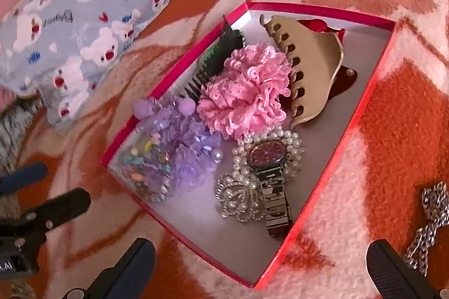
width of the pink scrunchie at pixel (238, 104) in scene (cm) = 8.1
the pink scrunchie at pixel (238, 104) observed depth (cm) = 20.8
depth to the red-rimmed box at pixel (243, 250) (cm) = 18.2
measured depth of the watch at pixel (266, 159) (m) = 0.194
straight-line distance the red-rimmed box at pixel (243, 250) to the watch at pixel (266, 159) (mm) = 69
